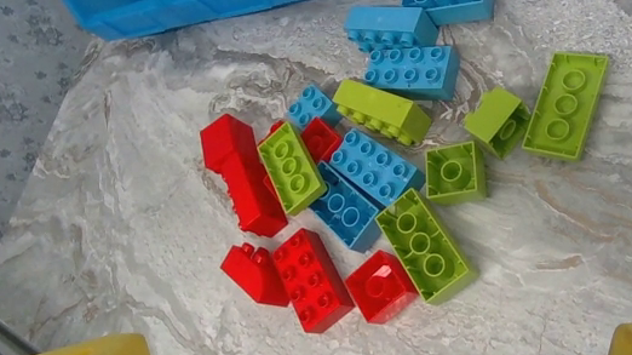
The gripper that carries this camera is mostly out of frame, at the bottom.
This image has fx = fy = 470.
Q1. How far ahead of the fingertips, in the direction they point, is the long green brick @ (438, 269)? [centimetres] Roughly is fine.
A1. 16 cm

Q2. Would the hand remain short of the light-blue brick @ (419, 72) following a 10 cm forward move along its axis? Return a boolean.
A2. true

Q3. is the gripper right of the light-blue brick @ (419, 72)
Return a boolean.
A3. false

Q4. In order to align with the long green brick @ (438, 269), should the arm translate left or right?
A4. right

